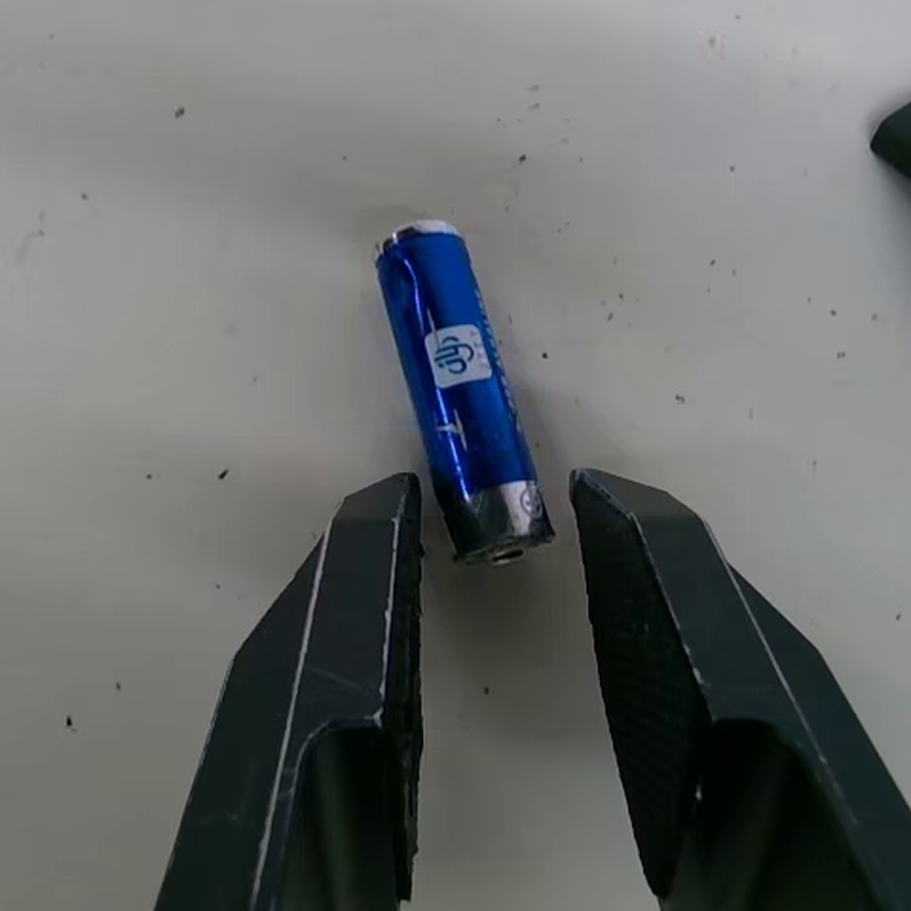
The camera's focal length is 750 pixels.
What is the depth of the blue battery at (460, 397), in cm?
10.1
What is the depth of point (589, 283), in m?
0.113
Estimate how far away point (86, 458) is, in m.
0.101
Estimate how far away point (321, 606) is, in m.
0.068
